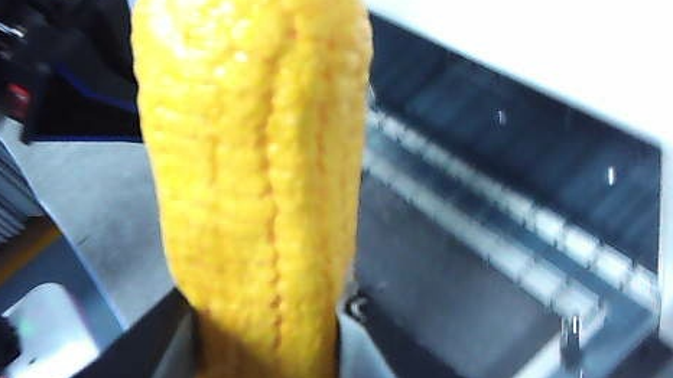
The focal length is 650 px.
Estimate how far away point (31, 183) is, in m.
0.788
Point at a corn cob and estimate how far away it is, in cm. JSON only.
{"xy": [252, 170], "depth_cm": 10.0}
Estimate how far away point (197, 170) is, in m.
0.102
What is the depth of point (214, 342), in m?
0.102
